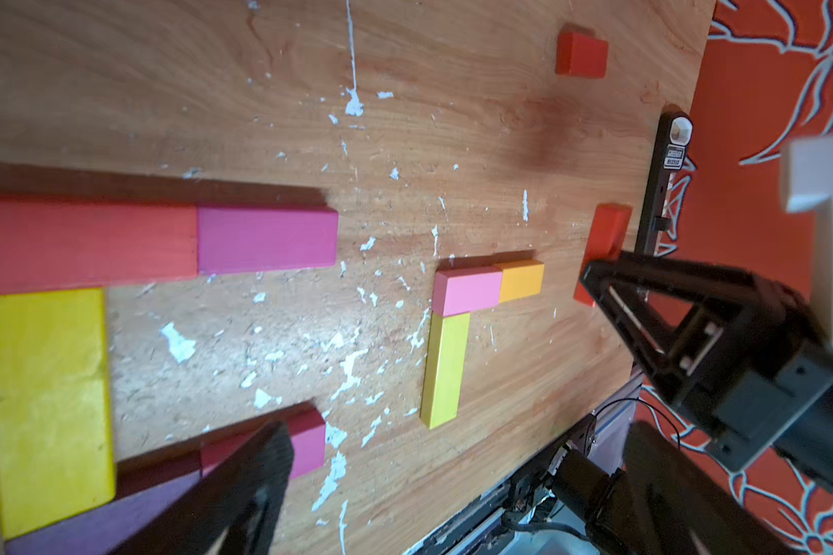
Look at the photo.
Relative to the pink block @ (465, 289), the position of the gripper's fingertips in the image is lower.
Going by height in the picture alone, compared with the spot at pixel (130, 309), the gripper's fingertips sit lower.
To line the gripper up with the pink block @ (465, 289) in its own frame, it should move 0.8 centimeters right and 5.6 centimeters down.
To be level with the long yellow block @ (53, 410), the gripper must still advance 2.4 centimeters.
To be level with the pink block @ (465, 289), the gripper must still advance 15.4 centimeters.
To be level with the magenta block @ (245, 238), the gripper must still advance 7.6 centimeters.
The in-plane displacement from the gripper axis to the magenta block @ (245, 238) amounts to 9.5 centimeters left and 2.1 centimeters up.
